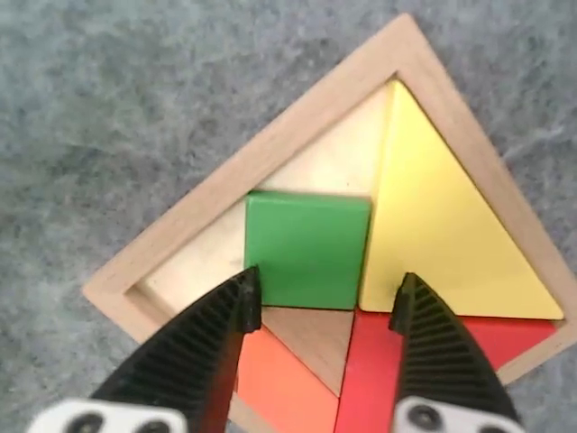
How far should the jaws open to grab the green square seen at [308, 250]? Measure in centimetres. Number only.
3.7

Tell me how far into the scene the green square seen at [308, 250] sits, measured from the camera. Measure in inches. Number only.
5.0

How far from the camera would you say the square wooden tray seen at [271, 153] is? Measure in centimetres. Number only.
11.8

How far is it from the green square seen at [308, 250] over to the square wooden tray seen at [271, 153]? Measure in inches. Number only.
1.3

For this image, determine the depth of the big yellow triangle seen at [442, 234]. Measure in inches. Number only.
5.0

